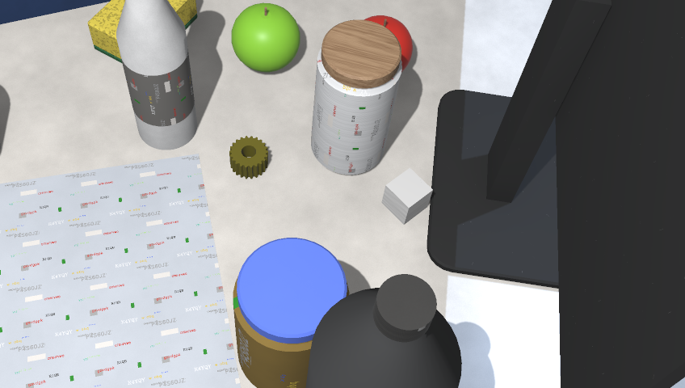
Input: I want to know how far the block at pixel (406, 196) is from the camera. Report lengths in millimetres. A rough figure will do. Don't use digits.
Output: seven hundred fifty-one millimetres
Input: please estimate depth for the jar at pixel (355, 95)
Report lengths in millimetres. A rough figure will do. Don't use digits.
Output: six hundred eighty-five millimetres
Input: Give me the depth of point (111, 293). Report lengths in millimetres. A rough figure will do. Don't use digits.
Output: seven hundred ten millimetres
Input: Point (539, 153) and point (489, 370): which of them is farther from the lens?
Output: point (539, 153)
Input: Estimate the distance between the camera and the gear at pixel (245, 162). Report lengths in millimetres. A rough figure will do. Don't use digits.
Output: seven hundred seventy-one millimetres
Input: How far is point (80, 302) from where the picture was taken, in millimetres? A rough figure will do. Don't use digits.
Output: seven hundred three millimetres
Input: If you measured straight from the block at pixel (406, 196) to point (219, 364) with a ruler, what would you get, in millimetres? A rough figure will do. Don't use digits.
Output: two hundred thirty-three millimetres
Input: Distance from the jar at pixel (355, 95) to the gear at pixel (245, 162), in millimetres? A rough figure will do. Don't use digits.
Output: one hundred forty-six millimetres
